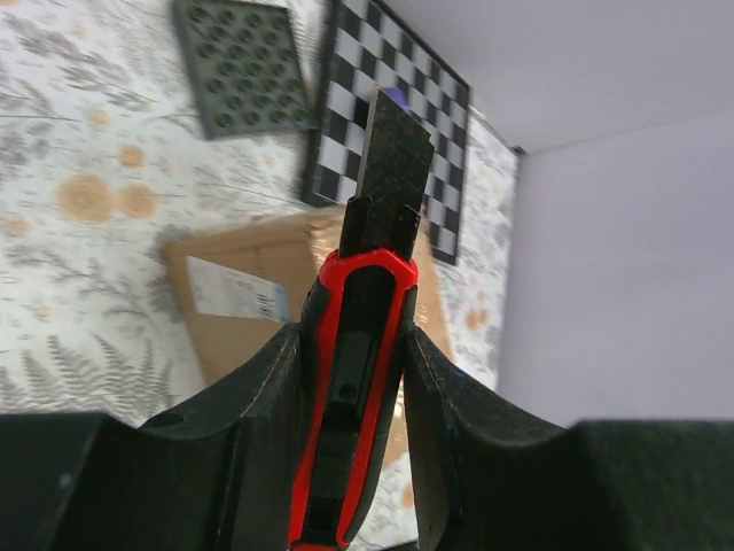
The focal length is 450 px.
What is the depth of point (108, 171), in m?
0.373
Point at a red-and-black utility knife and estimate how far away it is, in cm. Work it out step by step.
Pixel: (360, 301)
Endpoints: (303, 312), (402, 332)
Apparent size = sqrt((402 - 303)^2 + (332 - 312)^2) = 101 px
Real size: about 2.9 cm
Depth = focal length * real size / apparent size = 450 * 2.9 / 101 = 12.9 cm
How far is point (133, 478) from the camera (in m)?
0.042
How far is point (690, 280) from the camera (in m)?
0.714
